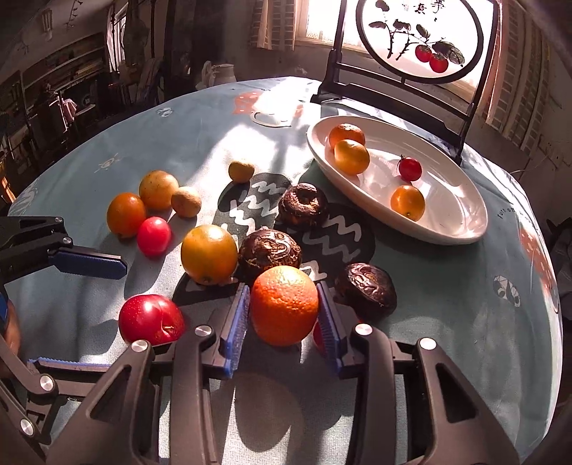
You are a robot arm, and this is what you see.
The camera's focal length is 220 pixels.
The surface at (189, 256) appears at a camera distance of 12.5 centimeters.
The camera is separated from the surface at (357, 217) by 19.6 centimeters.
The photo places the surface at (253, 51) at a depth of 104.7 centimeters.
In the comparison between the surface at (157, 137) and the surface at (374, 293), the closer to the camera is the surface at (374, 293).
The surface at (332, 389) appears at a camera distance of 10.4 centimeters.
